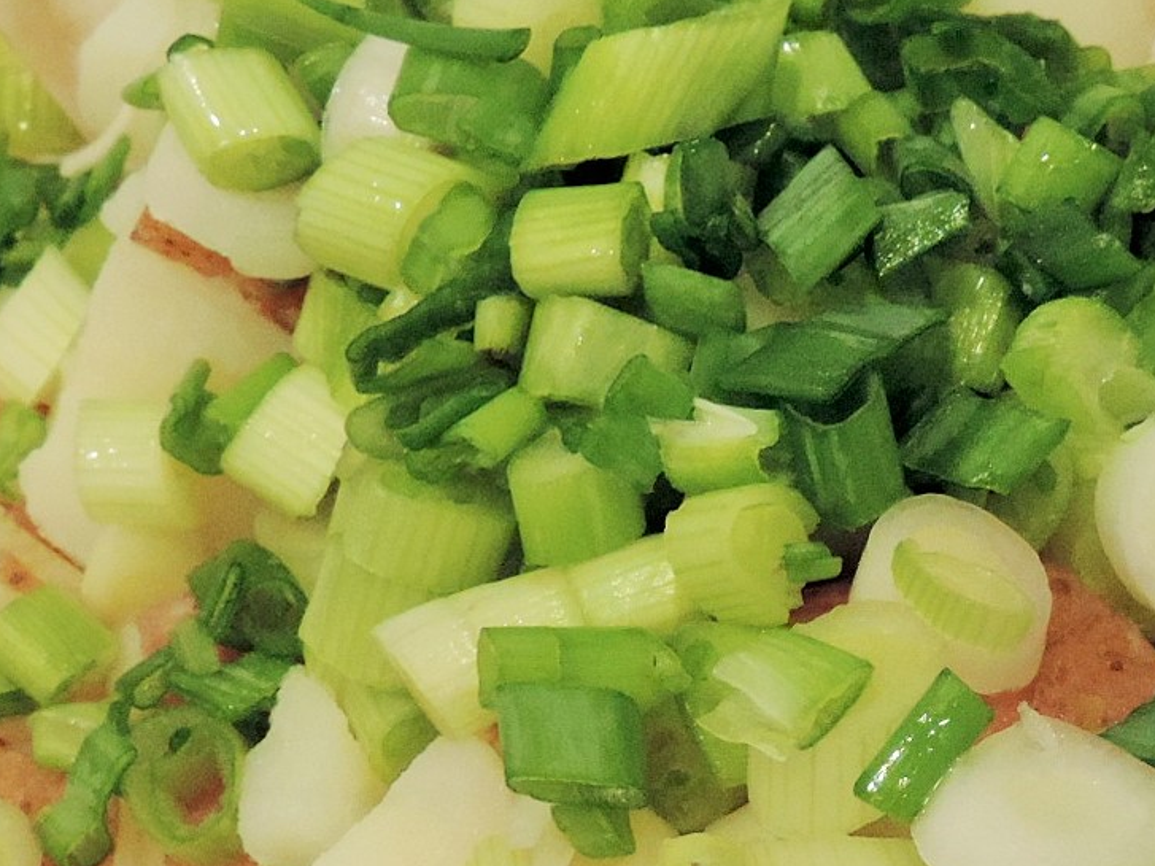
What size is the chopped green onion at (661, 83) along its longest edge? [cm] No need to be exact.
2 cm
